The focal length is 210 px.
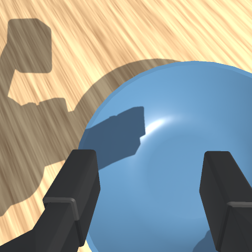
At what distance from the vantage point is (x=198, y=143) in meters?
0.16

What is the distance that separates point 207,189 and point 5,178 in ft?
0.56

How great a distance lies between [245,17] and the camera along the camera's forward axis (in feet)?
0.59

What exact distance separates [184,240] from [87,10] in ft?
0.73

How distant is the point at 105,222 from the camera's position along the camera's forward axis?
0.13 metres

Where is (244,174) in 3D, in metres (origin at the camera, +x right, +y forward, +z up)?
(0.082, 0.143, -0.033)

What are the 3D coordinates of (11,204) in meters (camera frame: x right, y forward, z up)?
(-0.092, 0.176, -0.063)

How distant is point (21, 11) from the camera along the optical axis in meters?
0.23

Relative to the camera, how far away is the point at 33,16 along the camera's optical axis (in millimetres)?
229

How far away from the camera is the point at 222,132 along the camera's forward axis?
0.15m

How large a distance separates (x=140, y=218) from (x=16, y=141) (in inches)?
4.91

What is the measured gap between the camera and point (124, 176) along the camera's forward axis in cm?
15.5

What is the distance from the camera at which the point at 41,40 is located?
0.22 meters

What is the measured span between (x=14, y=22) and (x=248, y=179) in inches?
10.45

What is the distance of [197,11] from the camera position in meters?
0.19

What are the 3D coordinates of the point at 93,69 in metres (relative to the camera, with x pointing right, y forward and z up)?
(-0.030, 0.197, 0.052)

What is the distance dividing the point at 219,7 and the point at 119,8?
95 millimetres
